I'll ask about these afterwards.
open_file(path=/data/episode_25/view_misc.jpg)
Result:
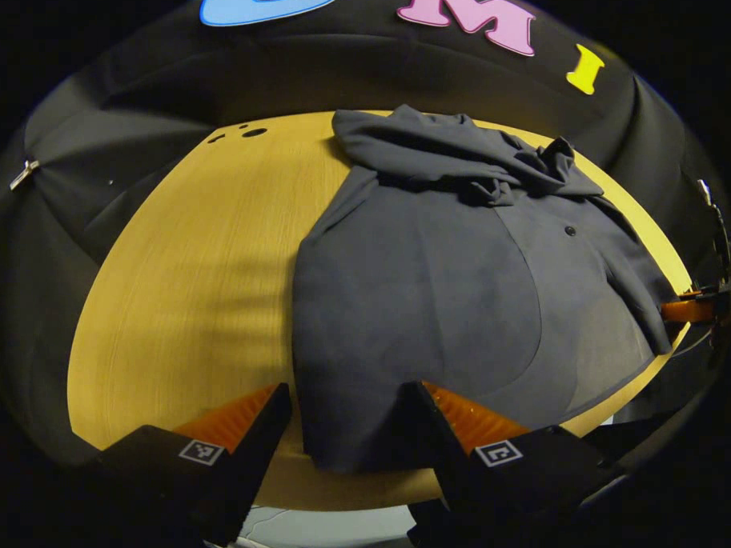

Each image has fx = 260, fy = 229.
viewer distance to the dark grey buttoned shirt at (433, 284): 18.4 cm.
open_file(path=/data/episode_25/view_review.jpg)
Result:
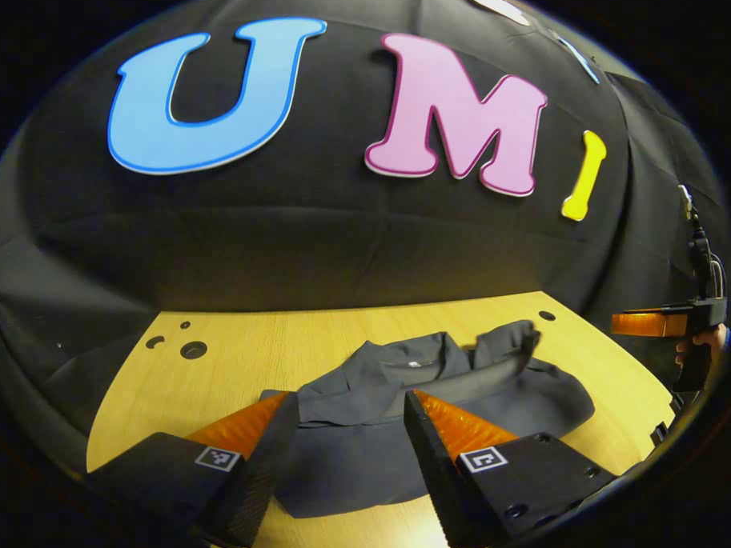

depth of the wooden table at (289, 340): 43.8 cm.
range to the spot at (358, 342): 45.1 cm.
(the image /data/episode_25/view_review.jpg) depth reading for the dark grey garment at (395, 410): 31.3 cm.
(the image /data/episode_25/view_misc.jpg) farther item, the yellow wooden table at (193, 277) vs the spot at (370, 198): The spot at (370, 198).
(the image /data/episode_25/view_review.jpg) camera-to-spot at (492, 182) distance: 39.6 cm.
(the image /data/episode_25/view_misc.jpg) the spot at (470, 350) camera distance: 15.0 cm.
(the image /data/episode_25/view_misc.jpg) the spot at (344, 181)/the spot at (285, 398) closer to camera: The spot at (285, 398).
